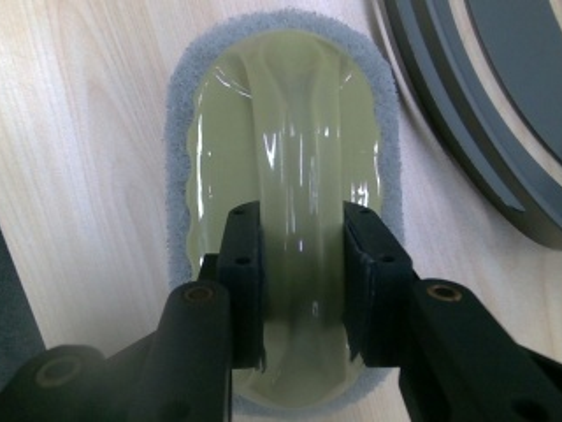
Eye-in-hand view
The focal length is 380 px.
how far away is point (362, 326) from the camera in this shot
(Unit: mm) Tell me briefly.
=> 80 millimetres, roughly.
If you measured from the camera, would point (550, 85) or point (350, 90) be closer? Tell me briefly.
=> Closer: point (350, 90)
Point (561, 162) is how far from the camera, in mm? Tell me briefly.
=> Looks like 183 millimetres.
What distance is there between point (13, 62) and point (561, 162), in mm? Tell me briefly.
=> They're about 267 millimetres apart.
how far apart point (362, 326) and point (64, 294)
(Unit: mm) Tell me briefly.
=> approx 173 millimetres
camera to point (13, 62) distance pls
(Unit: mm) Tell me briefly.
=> Its depth is about 179 millimetres.
